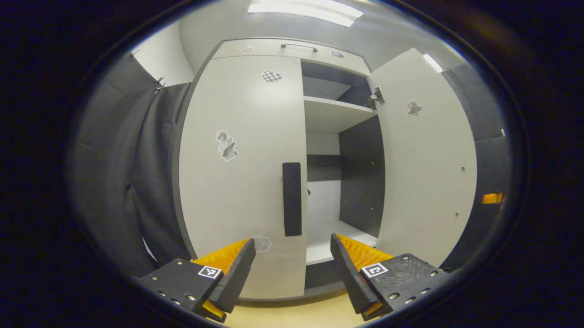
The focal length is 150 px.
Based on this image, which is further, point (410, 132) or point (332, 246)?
point (410, 132)

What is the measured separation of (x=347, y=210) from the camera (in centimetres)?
56.2

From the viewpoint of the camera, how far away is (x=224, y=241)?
25.4 cm

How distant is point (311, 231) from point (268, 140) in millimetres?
438

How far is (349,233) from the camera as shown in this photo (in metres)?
0.460

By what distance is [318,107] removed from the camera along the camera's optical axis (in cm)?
37.5

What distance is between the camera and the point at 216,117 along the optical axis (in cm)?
25.6

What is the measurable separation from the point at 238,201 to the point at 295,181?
0.403ft

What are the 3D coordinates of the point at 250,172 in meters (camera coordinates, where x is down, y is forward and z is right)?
(0.017, 0.277, -0.078)

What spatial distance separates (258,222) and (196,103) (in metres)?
0.323

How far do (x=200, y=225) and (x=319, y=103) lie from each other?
438 millimetres

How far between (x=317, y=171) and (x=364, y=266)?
516 mm

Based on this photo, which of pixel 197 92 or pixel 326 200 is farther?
pixel 326 200

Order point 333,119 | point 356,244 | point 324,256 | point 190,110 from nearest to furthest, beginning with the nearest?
point 356,244, point 190,110, point 324,256, point 333,119

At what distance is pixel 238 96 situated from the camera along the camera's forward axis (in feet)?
0.883

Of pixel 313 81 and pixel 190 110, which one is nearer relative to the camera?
pixel 190 110

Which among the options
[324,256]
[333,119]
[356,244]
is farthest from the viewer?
[333,119]

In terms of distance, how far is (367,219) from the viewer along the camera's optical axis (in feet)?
1.448

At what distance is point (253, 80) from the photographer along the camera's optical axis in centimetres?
27.9

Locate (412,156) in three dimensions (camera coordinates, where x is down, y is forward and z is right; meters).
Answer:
(-0.026, 0.268, 0.301)

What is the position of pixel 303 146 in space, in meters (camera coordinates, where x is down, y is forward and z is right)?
(-0.045, 0.310, 0.028)

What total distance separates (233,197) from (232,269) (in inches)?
7.88

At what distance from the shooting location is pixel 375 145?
0.404 meters
